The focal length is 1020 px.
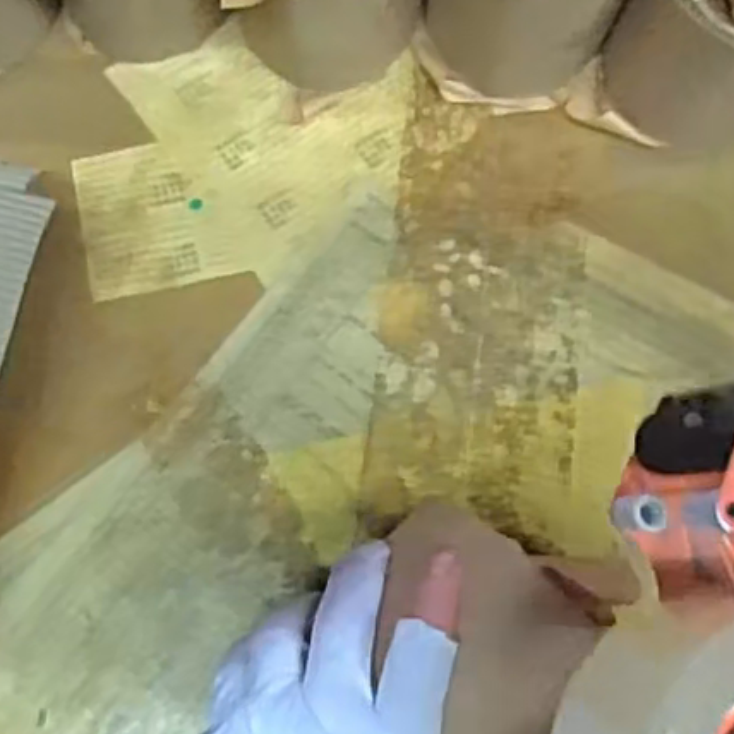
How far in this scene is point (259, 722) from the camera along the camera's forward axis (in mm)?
357

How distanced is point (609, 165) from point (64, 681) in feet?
1.212

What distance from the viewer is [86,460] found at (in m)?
0.479

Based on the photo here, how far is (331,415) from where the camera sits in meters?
0.495

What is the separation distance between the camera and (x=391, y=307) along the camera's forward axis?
20.08 inches

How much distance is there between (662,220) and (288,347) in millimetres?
201

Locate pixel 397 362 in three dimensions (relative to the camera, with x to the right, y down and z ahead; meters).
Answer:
(0.014, -0.002, 0.503)

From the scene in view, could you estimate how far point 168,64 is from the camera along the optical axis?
0.542 m

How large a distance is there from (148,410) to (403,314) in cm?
13.5

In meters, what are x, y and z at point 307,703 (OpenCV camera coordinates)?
(-0.021, 0.118, 0.356)

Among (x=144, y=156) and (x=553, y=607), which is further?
(x=144, y=156)

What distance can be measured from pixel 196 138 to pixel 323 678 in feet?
0.971

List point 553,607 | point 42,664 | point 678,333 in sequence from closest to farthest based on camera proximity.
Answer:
point 553,607 < point 42,664 < point 678,333

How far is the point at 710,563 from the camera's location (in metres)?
0.338

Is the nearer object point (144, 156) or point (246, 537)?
point (246, 537)

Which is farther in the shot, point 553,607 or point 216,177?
point 216,177

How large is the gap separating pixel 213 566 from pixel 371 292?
155 mm

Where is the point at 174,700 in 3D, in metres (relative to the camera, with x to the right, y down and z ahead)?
(-0.089, 0.152, 0.461)

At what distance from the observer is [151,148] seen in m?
0.531

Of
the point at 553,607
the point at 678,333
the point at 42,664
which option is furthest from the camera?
the point at 678,333

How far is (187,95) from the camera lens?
53.6 centimetres

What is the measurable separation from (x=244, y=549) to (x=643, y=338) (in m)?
0.221

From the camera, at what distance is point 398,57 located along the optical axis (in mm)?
542
